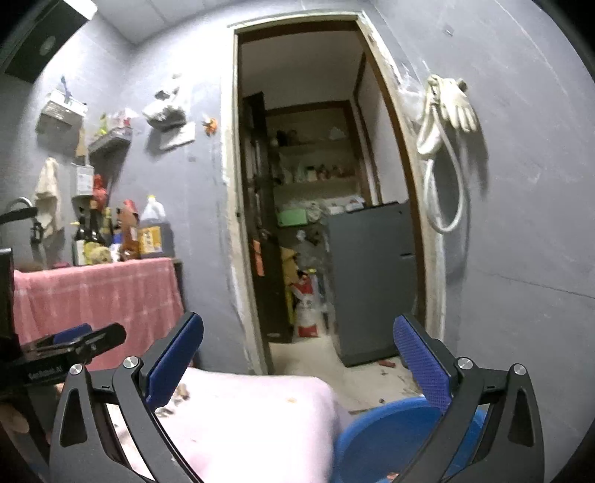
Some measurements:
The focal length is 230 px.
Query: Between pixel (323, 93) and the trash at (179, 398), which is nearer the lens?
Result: The trash at (179, 398).
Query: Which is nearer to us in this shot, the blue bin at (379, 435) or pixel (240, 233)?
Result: The blue bin at (379, 435).
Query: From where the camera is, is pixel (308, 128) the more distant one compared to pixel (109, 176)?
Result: Yes.
